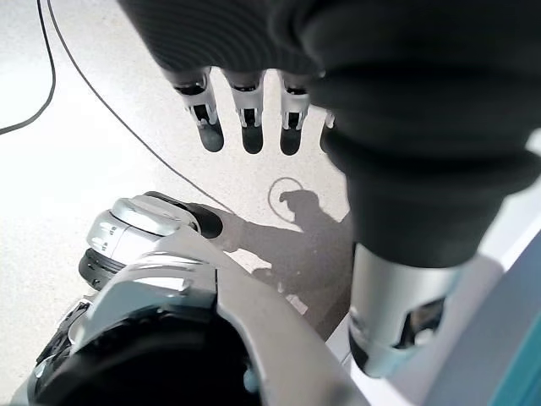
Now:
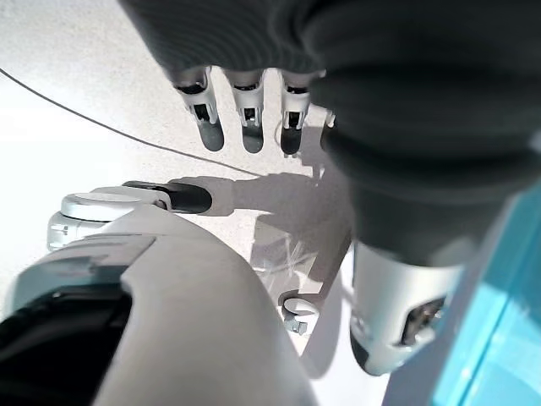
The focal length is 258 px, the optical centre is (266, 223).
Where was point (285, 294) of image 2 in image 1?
hidden
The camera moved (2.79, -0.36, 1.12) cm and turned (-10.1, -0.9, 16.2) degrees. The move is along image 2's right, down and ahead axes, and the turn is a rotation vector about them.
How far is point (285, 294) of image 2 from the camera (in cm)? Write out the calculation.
Match in image 1: hidden, so can't triangulate
Depth by eye ≈ 72.4 cm
